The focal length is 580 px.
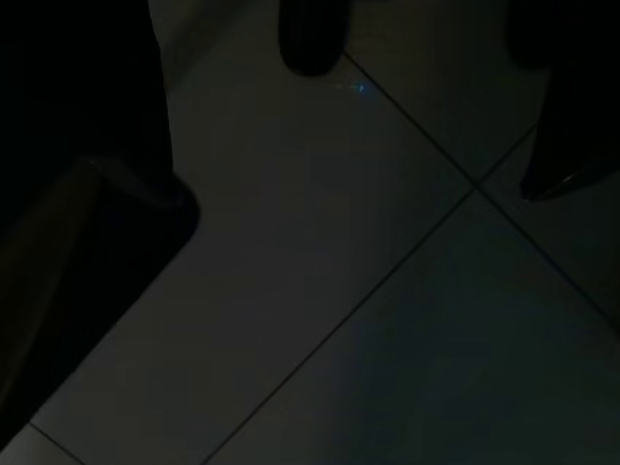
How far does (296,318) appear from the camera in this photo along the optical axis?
0.683 m

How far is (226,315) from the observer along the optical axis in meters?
0.682

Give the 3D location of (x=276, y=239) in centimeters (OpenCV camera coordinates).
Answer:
(-3.8, 0.9, 66.1)

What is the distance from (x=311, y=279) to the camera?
26.44 inches

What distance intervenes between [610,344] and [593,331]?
2.9 cm

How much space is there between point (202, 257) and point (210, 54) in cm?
22.2

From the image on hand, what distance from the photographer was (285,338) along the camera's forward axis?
0.689 m

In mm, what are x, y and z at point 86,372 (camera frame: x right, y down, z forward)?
(-277, 174, 701)

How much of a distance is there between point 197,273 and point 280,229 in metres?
0.111

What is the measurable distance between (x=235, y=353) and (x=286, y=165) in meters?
0.236

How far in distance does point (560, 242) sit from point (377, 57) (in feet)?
0.973

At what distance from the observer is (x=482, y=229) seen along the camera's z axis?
659 millimetres

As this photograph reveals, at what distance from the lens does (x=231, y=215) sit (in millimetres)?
653

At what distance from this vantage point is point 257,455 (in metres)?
0.726

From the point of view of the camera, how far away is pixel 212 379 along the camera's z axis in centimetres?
70.2

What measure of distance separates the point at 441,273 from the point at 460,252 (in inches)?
1.25

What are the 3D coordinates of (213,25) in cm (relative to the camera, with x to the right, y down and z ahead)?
(-10.0, -21.4, 60.6)

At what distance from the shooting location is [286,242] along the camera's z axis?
661 mm
